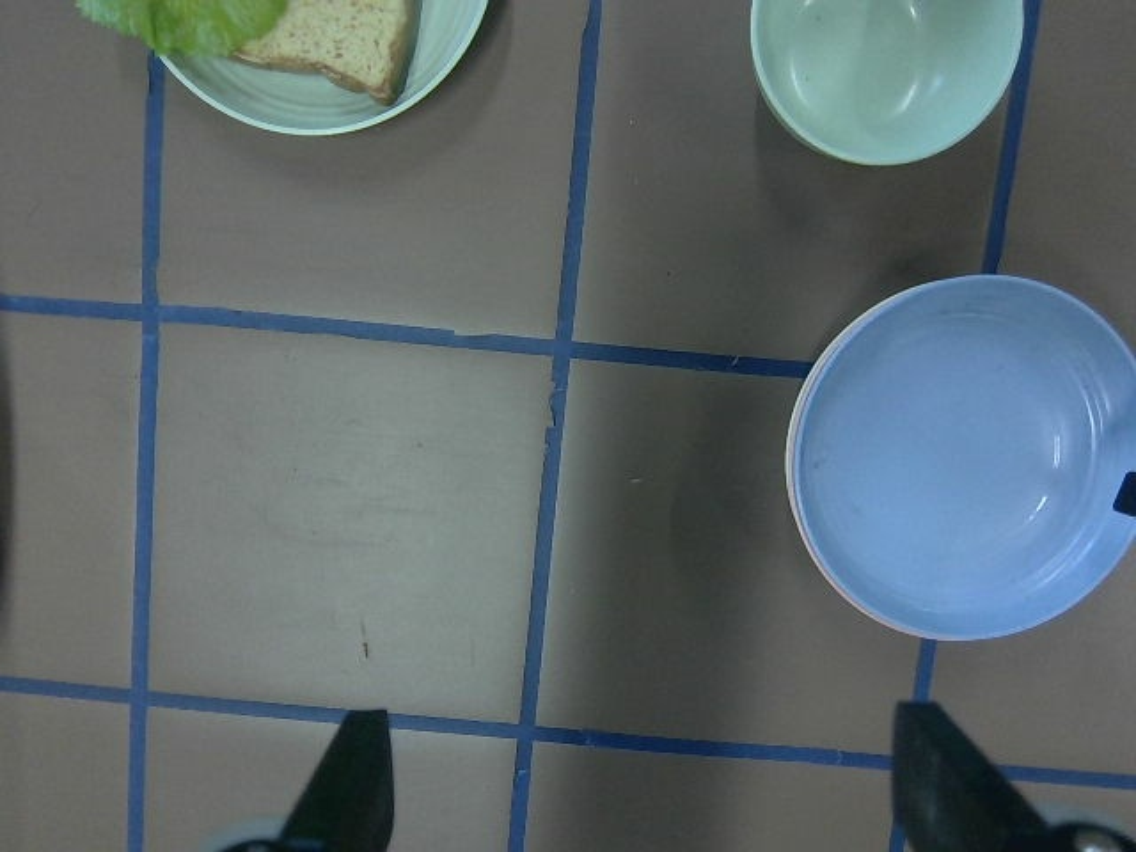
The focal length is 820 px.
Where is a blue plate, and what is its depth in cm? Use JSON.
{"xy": [961, 453], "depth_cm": 48.7}
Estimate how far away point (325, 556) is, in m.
0.502
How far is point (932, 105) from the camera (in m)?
0.446
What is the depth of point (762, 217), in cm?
47.7
